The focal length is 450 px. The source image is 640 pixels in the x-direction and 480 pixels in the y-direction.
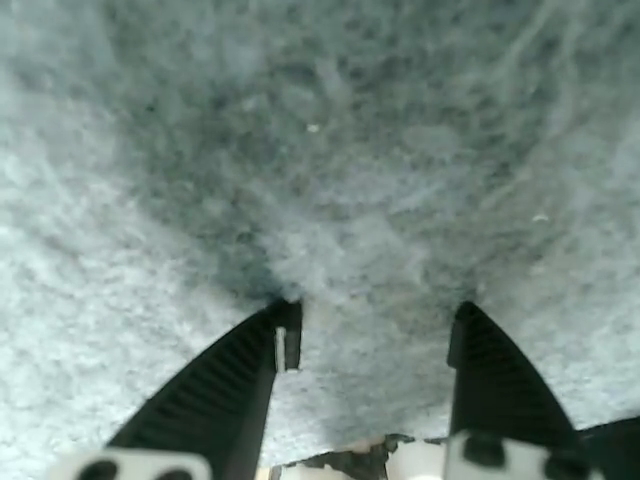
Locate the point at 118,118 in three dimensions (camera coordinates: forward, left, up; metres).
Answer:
(0.064, 0.028, 0.017)

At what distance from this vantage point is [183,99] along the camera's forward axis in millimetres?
62

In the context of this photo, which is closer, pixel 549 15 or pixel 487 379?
pixel 549 15

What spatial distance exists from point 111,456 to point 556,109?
0.088 meters

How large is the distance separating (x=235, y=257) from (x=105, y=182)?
2.7 centimetres

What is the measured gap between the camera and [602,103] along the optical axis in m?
0.069

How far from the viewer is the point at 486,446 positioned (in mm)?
75

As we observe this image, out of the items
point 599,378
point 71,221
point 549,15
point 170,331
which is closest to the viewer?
point 549,15

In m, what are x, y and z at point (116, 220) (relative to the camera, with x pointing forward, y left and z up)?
(0.078, 0.035, 0.004)

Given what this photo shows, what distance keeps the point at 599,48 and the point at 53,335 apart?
0.119 m

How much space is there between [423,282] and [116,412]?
0.108 metres

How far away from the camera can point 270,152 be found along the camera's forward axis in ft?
0.232

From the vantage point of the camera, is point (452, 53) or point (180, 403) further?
point (180, 403)

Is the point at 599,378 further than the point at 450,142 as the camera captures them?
Yes

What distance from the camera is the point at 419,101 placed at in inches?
2.60

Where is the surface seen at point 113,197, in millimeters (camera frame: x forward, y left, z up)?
(75, 34, 7)

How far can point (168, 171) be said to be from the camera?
0.072m

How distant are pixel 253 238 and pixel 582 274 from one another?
0.254 ft

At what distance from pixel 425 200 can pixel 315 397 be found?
0.304 ft

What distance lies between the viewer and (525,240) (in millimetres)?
94

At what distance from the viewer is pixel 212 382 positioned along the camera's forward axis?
9.0cm

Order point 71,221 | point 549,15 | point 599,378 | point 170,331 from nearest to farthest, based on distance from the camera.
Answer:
point 549,15 < point 71,221 < point 170,331 < point 599,378

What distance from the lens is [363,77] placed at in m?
0.062
